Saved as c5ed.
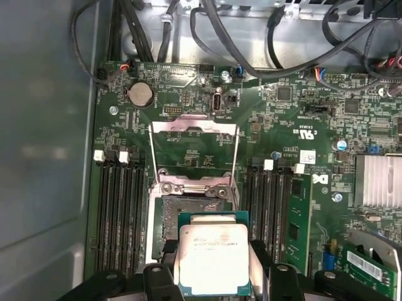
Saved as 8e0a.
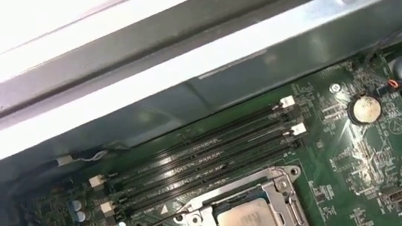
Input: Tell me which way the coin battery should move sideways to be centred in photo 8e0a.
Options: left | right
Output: left
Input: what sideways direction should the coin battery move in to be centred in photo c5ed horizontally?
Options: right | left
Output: right
